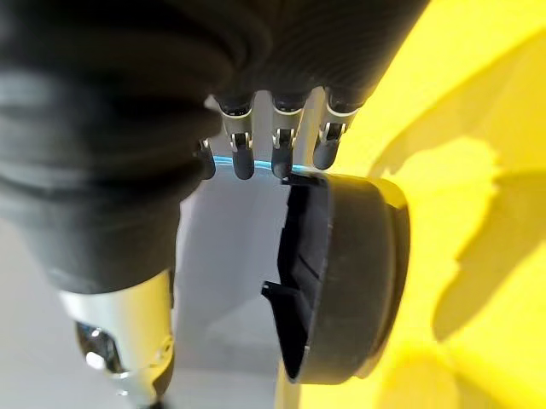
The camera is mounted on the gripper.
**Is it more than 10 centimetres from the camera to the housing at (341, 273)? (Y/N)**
Y

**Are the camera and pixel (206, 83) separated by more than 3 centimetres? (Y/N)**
Y

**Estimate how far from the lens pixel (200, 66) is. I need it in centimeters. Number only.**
5.0

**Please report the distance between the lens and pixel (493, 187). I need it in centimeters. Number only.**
9.6

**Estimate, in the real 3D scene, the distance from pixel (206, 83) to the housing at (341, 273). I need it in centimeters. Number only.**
11.5

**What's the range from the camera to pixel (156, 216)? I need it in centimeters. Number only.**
6.5

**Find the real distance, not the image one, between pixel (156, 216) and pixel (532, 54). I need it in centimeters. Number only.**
13.9

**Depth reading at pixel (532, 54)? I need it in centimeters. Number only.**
8.9

